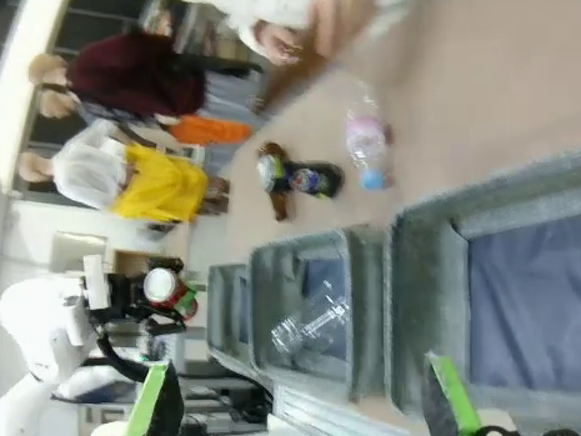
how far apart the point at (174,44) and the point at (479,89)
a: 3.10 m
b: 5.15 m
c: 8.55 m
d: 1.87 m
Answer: d
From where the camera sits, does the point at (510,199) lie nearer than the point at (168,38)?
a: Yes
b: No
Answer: a
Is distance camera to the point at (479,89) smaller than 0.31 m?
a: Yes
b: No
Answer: b
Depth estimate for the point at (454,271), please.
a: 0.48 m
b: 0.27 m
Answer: a
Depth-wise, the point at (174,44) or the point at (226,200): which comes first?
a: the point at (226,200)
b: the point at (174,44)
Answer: b
